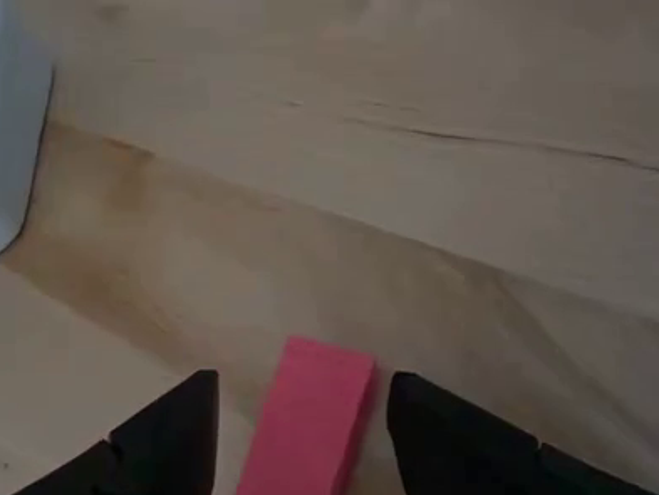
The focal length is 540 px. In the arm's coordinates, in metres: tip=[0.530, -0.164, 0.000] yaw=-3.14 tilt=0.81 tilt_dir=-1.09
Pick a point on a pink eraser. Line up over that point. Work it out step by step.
Pink eraser: at (302, 457)
Going straight down, the gripper lands at: (317, 401)
Offset right in the picture ≈ -0.002 m
Offset up in the picture ≈ -0.011 m
Picture right, in the arm's axes = (cos(yaw), sin(yaw)) = (cos(-3.14), sin(-3.14)) = (-1.000, -0.002)
Picture up, in the arm's axes = (-sin(yaw), cos(yaw)) = (0.002, -1.000)
Move = offset right × picture right + offset up × picture up = -0.002 × (-1.000, -0.002) + (-0.011) × (0.002, -1.000) = (0.002, 0.011) m
Goal = tip + move = (0.530, -0.164) + (0.002, 0.011) = (0.532, -0.153) m
Distance to move = √(0.002² + 0.011²) = 0.011 m
Lined up before moving (within 0.02 m)? 0.011 < 0.02, so yes
